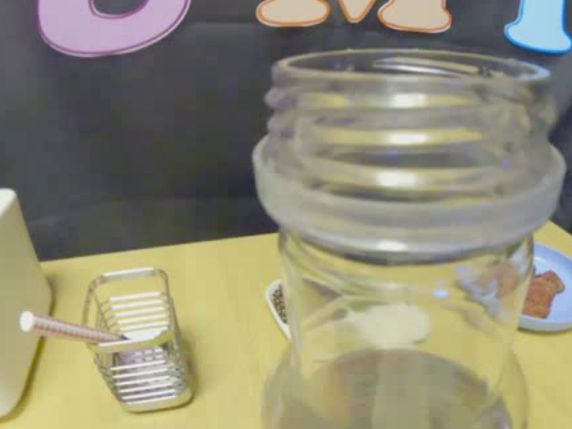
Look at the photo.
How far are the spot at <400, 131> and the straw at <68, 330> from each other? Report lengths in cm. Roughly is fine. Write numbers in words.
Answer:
Twenty-eight centimetres
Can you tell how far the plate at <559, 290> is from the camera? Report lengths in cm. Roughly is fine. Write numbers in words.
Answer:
Forty-six centimetres
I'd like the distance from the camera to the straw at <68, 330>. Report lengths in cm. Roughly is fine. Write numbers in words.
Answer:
Twenty-six centimetres
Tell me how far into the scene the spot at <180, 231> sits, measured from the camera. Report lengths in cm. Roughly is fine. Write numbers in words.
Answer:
Seventy-four centimetres
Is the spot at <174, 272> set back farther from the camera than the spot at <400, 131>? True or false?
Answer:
True
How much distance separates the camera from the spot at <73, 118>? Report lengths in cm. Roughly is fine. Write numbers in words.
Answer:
Sixty-two centimetres
